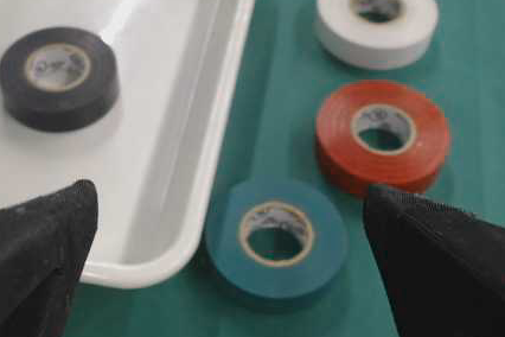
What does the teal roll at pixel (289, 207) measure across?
approximately 2.7 in
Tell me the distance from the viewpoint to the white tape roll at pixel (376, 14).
approximately 19.1 in
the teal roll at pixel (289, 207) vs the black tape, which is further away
the black tape
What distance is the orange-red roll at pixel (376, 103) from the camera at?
approximately 16.7 in
